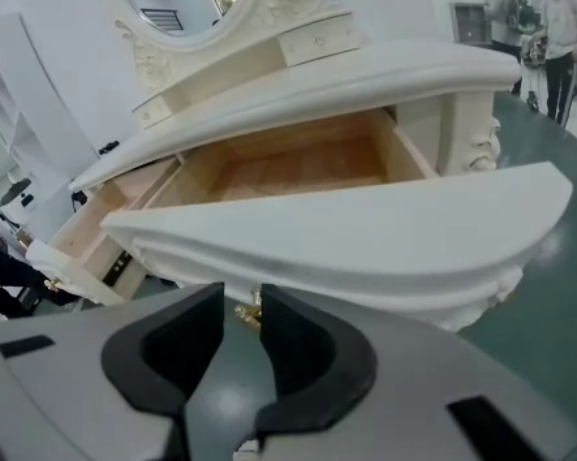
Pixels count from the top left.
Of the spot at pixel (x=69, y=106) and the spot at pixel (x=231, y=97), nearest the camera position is the spot at pixel (x=231, y=97).
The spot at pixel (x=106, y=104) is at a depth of 54.1 cm.
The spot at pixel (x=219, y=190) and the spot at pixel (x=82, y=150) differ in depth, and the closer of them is the spot at pixel (x=219, y=190).
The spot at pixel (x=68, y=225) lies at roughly 30.0 cm from the camera.
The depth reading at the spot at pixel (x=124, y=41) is 33.7 cm.
